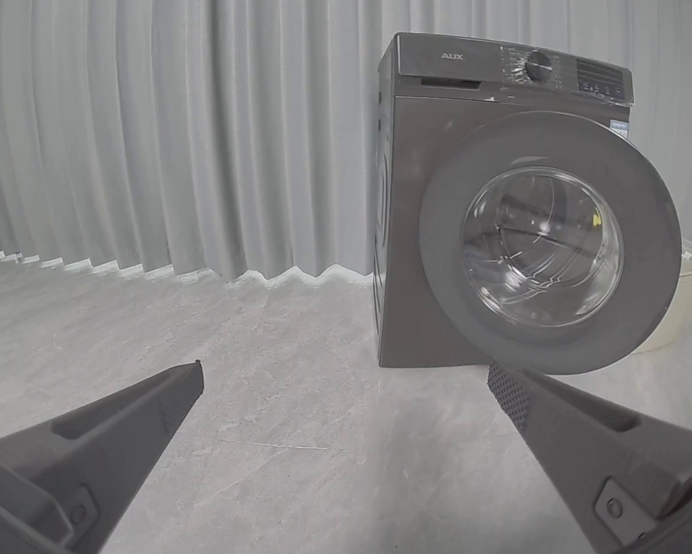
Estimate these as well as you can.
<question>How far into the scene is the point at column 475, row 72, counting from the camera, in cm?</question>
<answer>46.6 cm</answer>
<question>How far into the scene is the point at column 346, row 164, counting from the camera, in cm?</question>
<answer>107.2 cm</answer>
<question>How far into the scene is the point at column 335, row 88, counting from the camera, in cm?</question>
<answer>93.7 cm</answer>
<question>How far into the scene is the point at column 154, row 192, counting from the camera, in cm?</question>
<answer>112.4 cm</answer>
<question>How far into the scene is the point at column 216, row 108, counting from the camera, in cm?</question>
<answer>94.1 cm</answer>
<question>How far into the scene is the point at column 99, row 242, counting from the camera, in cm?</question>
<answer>124.4 cm</answer>
